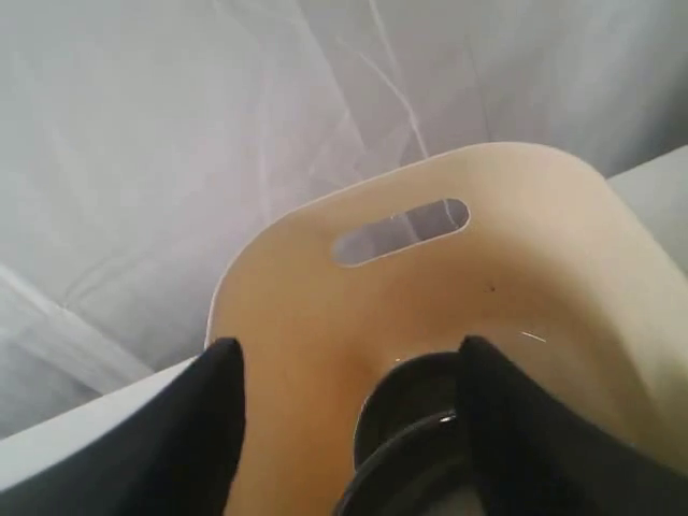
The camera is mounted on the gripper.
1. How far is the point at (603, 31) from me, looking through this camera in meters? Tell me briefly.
Estimated at 0.378 m.
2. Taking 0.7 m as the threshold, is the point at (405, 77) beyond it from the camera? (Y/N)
N.
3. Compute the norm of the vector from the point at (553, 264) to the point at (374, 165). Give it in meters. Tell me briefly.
Straight line: 0.183 m.
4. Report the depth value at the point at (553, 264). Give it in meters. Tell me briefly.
Depth: 0.271 m.
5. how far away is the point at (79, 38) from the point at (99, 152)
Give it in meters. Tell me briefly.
Straight line: 0.077 m.
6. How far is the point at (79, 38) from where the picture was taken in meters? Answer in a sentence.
I'd estimate 0.305 m.
